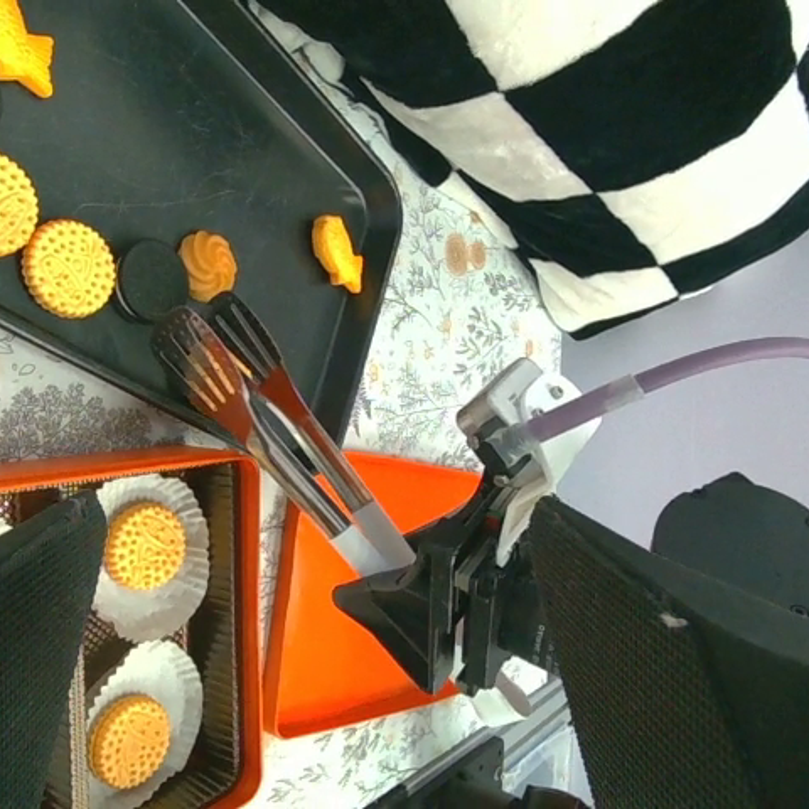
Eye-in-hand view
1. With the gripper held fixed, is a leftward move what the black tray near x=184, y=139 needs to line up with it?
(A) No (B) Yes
A
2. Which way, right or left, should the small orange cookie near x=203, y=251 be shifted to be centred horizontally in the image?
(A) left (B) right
B
